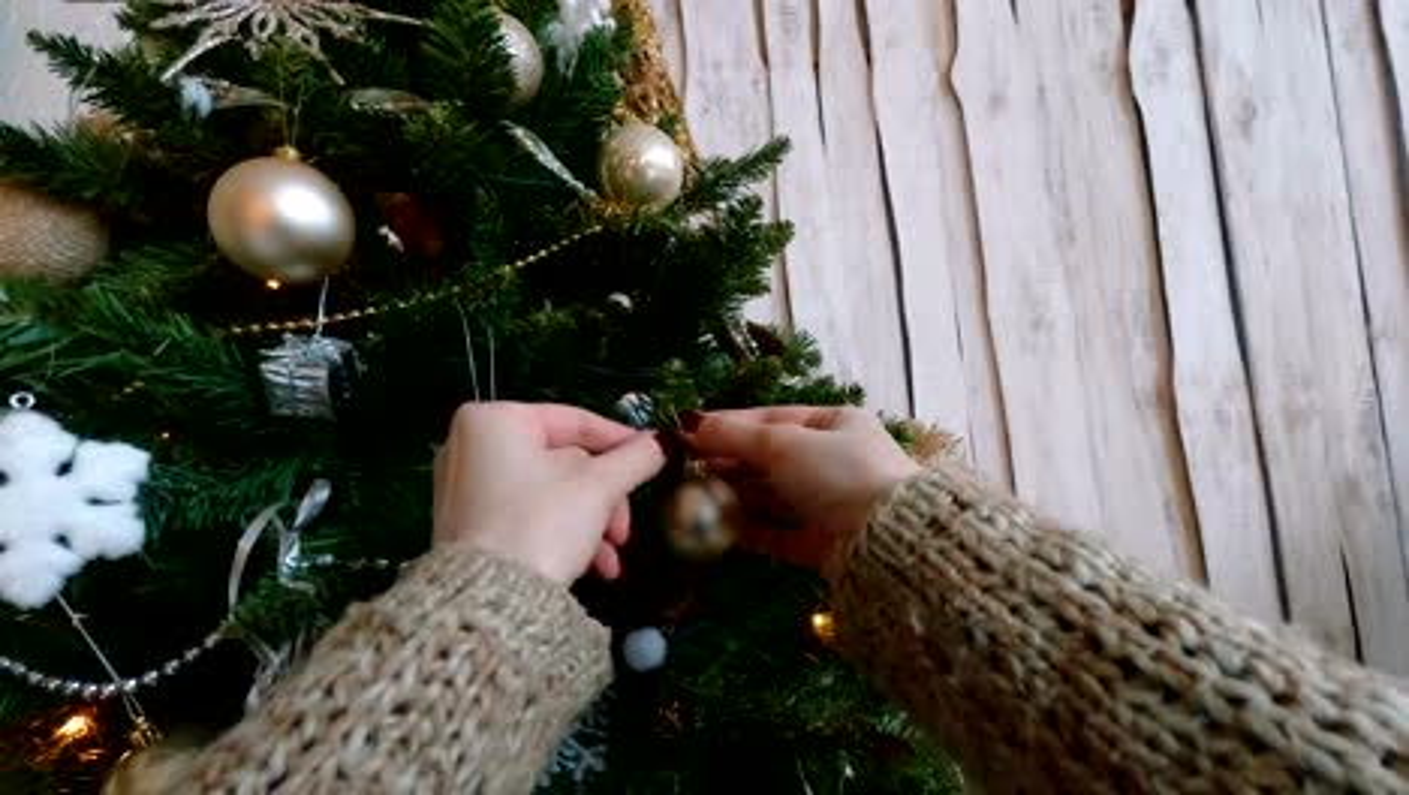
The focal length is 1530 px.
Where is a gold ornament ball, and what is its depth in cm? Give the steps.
Pixel: (281, 221)
Edge pixels: (212, 191), (350, 248)
Span in pixels = √((350 − 212)² + (248 − 191)²) = 149 px
Real span ≈ 7.0 cm
Depth = focal length × real span / span in pixels = 1530 × 7.0 / 149 = 71.9 cm
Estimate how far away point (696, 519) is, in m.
0.73
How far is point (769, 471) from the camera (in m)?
0.76
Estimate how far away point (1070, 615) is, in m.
0.60
